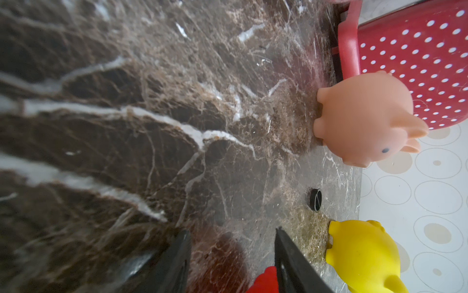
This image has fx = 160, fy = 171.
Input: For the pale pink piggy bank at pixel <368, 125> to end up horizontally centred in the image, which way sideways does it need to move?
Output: left
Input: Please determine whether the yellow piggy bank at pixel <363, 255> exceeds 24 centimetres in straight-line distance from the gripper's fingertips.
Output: yes
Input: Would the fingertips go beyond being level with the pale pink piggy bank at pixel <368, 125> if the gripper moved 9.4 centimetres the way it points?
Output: no
